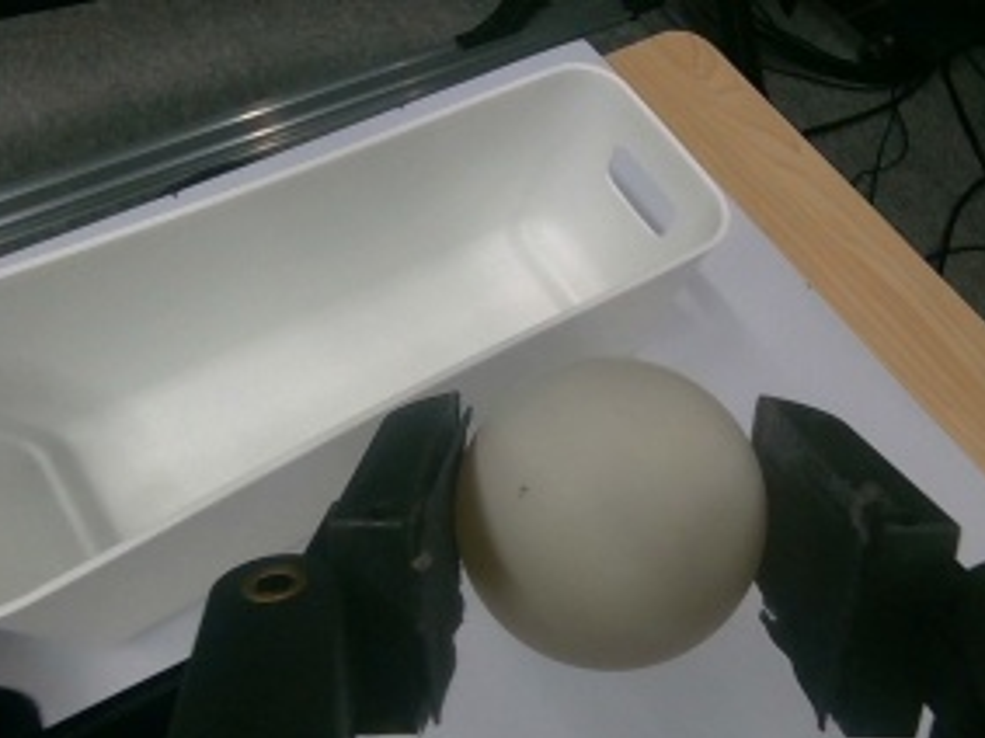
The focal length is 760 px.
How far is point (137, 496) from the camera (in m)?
0.297
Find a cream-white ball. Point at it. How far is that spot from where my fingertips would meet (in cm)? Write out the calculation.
Where the fingertips would meet: at (591, 461), depth: about 11.2 cm
Cream-white ball: at (614, 523), depth: about 7.9 cm
Forward = object depth - fingertip depth = 7.9 - 11.2 = -3.3 cm
Right of the fingertips: about 0.0 cm
Down from the fingertips: about 0.5 cm
Total distance = sqrt(forward^2 + right^2 + down^2) = sqrt((-3.3)^2 + 0.0^2 + 0.5^2) = 3.3 cm
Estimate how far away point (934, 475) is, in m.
0.361
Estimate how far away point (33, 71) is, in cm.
120.8
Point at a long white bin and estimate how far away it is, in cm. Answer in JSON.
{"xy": [231, 328], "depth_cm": 30.8}
